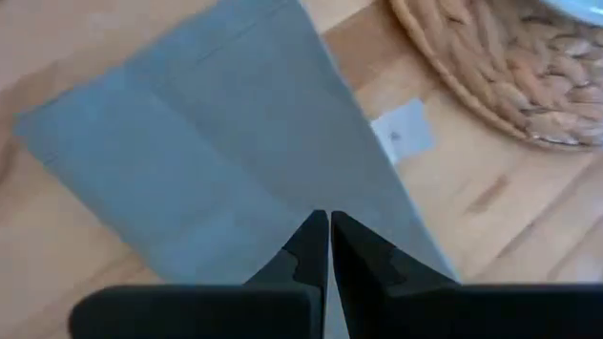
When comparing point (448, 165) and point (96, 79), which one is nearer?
point (96, 79)

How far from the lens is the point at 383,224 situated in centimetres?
16.9

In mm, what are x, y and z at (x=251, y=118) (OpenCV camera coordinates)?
(-23, -23, 143)

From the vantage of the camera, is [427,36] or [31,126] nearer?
[31,126]

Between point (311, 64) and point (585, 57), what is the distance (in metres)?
0.175

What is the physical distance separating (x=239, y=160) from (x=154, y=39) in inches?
2.44

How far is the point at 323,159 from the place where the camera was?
0.509 ft

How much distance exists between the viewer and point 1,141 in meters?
0.117

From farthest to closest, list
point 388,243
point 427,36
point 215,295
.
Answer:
1. point 427,36
2. point 388,243
3. point 215,295

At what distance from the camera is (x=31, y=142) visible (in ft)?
0.393

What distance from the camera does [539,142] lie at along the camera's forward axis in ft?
0.649

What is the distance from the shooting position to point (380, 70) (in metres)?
0.161

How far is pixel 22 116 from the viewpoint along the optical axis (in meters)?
0.118

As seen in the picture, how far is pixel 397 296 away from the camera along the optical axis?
0.177 ft

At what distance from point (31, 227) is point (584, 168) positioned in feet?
1.097

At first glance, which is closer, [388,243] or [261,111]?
[388,243]

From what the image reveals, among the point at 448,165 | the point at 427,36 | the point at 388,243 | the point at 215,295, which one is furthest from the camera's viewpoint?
the point at 448,165

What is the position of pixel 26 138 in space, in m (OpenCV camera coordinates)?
(-0.106, -0.012, 0.119)

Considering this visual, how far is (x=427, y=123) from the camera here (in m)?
0.174

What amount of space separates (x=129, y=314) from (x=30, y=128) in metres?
0.125

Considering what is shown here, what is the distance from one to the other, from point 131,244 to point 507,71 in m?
0.216

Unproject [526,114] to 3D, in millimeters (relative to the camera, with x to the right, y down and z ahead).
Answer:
(140, -34, 189)

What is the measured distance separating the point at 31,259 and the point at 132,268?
36 millimetres
